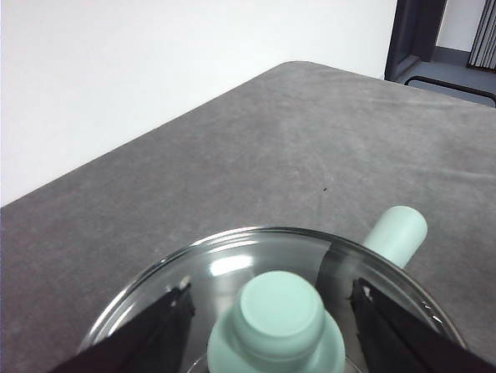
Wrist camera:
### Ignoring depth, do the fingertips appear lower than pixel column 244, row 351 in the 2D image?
no

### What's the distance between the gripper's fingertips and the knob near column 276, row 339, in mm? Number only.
15

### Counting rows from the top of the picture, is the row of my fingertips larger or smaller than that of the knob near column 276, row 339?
smaller

